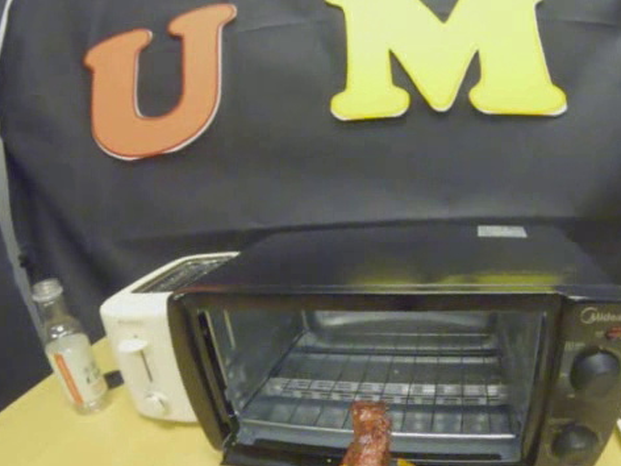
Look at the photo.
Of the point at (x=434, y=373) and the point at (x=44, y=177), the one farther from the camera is the point at (x=44, y=177).
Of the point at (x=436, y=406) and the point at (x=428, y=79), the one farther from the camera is the point at (x=428, y=79).
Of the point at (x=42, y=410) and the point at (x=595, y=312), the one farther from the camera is the point at (x=42, y=410).
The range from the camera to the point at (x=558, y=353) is 22.3 centimetres.
